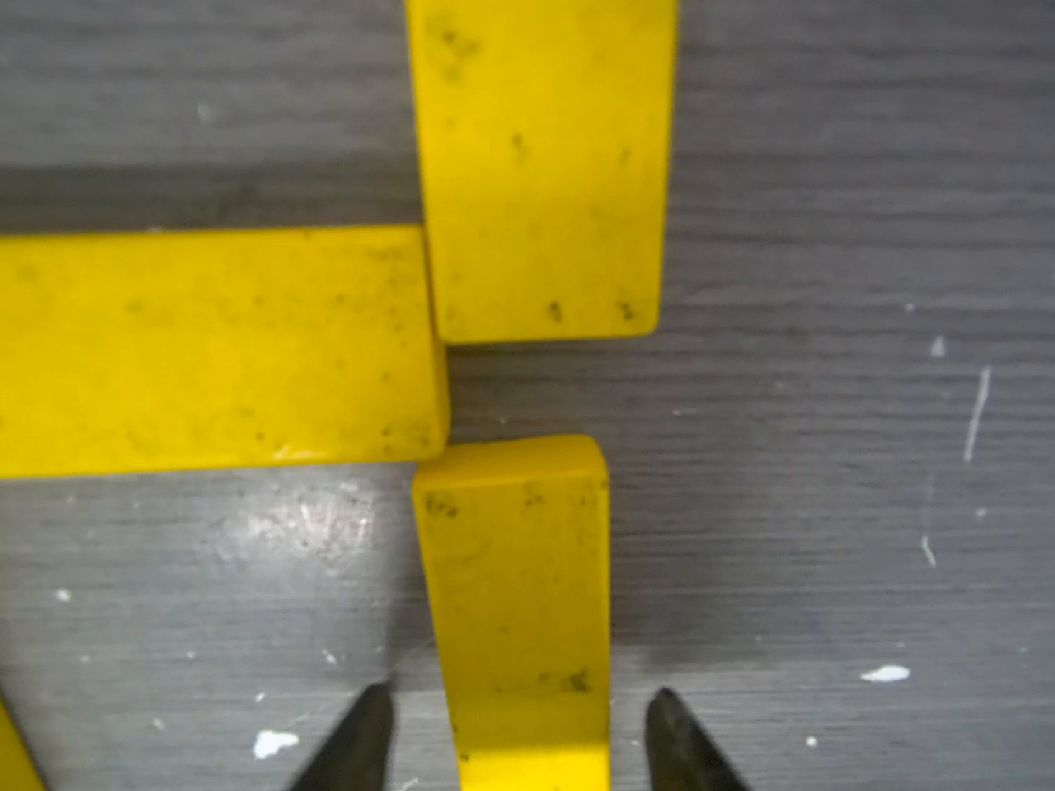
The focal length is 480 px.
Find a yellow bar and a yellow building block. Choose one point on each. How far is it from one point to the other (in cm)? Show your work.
Yellow bar: pixel (217, 348), depth: about 6.1 cm
Yellow building block: pixel (509, 500), depth: about 6.8 cm
Offset across the image: about 4.1 cm
Depth offset = 6.8 - 6.1 = 0.7 cm
Distance = sqrt(offset across the image^2 + depth offset^2) = sqrt(4.1^2 + 0.7^2) = 4.2 cm
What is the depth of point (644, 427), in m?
0.08
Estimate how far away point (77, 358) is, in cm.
6.1
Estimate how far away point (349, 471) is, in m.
0.08
